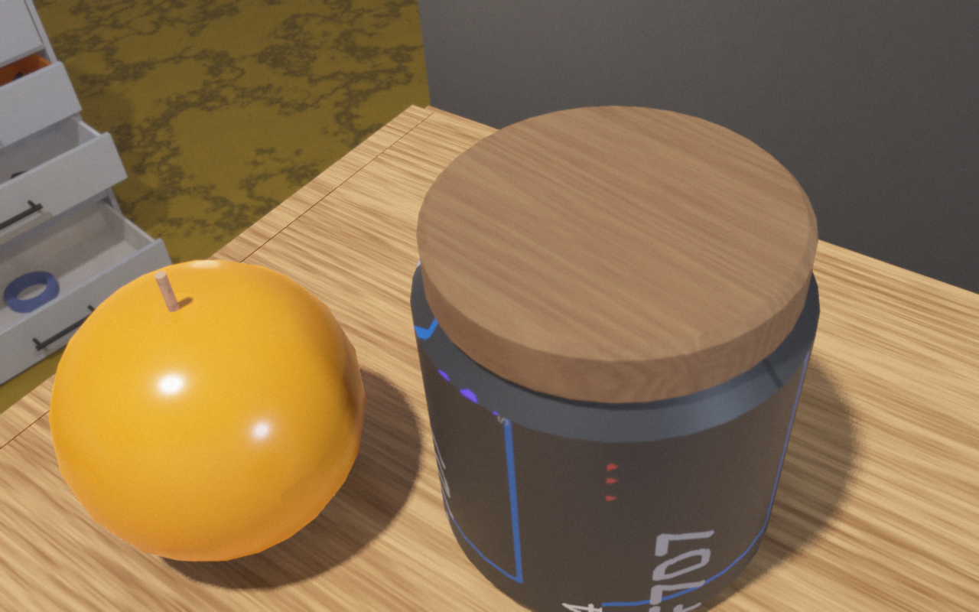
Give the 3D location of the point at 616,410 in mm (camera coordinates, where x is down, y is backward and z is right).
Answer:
(19, -171, 23)

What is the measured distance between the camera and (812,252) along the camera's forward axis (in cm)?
17.7

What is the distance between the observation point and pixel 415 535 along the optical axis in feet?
0.808

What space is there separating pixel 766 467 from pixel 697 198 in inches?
2.29

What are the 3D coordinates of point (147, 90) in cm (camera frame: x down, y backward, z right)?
(-62.4, -273.6, -99.0)

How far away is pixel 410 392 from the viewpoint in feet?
0.925

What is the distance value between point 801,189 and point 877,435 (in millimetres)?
101

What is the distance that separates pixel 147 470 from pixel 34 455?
0.310 ft

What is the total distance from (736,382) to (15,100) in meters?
1.956

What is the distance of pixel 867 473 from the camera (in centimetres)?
25.1

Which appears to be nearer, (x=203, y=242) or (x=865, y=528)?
(x=865, y=528)

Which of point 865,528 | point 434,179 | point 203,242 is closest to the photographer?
point 865,528

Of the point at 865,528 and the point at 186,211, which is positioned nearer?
the point at 865,528

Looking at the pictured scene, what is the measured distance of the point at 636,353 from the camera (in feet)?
0.529

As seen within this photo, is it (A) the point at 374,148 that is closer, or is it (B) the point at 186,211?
(A) the point at 374,148

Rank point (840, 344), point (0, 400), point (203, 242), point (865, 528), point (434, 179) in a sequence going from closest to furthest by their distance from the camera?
point (865, 528) < point (840, 344) < point (434, 179) < point (0, 400) < point (203, 242)

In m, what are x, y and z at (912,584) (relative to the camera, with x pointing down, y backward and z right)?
(0.067, -0.228, 0.102)

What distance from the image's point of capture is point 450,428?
0.646 feet

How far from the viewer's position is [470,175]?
199 mm

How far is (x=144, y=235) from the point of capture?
2.081 metres

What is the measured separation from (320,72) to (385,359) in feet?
8.514

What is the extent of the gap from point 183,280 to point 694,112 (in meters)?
0.921

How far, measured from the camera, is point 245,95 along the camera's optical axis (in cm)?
268.2
